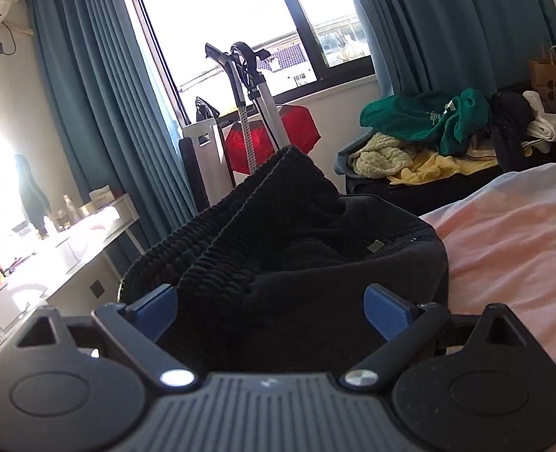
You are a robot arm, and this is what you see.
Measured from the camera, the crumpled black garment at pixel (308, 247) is 0.27 meters away.
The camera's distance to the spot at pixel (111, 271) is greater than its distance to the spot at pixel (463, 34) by 0.67 meters.
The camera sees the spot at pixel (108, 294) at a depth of 1.73 meters.
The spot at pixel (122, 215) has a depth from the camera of 1.53 meters.
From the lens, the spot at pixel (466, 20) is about 1.08 meters away.
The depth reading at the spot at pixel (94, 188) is 1.71 meters.
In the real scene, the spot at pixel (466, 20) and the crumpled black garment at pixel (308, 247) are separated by 1.58 meters, point to point.
